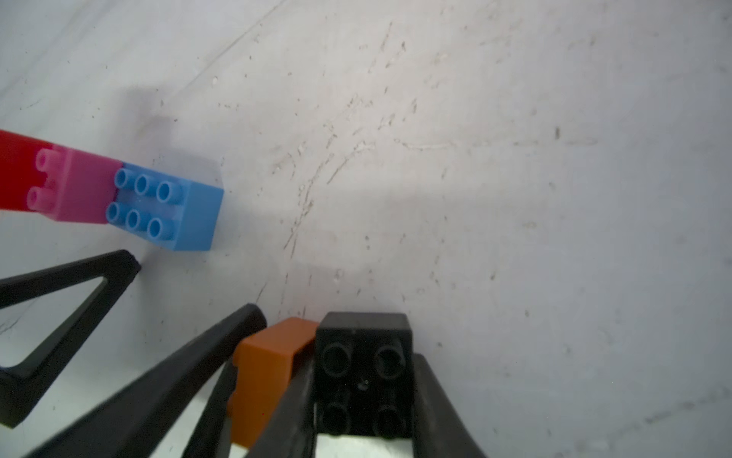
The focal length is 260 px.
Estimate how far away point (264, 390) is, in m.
0.08
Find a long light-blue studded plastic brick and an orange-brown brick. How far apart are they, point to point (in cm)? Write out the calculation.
Long light-blue studded plastic brick: at (164, 207), depth ~ 12.1 cm
Orange-brown brick: at (270, 355), depth ~ 8.2 cm
Difference across the image ~ 7.9 cm
Depth difference = 12.1 - 8.2 = 3.9 cm
Total distance = sqrt(difference across the image**2 + depth difference**2) = sqrt(7.9**2 + 3.9**2) = 8.8 cm
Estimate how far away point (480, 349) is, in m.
0.09
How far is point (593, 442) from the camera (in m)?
0.08
